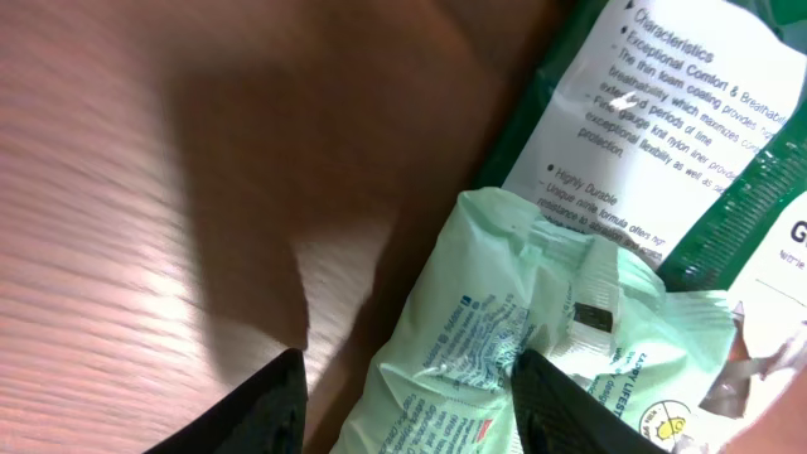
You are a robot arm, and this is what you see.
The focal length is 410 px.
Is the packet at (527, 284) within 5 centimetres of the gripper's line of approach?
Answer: Yes.
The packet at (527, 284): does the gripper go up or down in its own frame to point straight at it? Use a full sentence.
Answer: In the gripper's own frame, pointing straight at the packet at (527, 284) requires the gripper to move up.
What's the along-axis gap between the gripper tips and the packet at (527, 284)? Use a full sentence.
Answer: Counting only the direction the gripper points, the packet at (527, 284) is ahead of the jaw tips by 6 millimetres.
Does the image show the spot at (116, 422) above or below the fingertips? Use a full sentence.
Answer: In the image, the spot at (116, 422) is below the fingertips.
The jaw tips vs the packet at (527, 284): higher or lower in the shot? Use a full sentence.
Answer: In the shot, the jaw tips appear lower than the packet at (527, 284).
